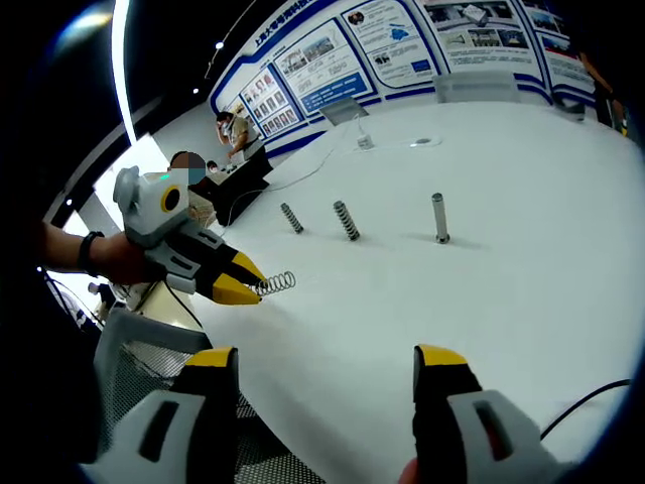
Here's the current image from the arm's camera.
Comparing the surface at (375,174) with the surface at (314,313), the object at greater depth is the surface at (375,174).
Between the surface at (318,163) and the surface at (258,242), the one that comes first in depth is the surface at (258,242).
The surface at (158,152) has a depth from the camera of 2.90 m.
The scene depth at the surface at (317,262) is 0.29 m.
The distance from the camera to the surface at (239,150) is 2.23 m.
distance from the surface at (317,262) to the surface at (375,174) is roughly 0.24 m
The actual distance between the surface at (258,242) and the surface at (318,163) is close to 0.36 m.
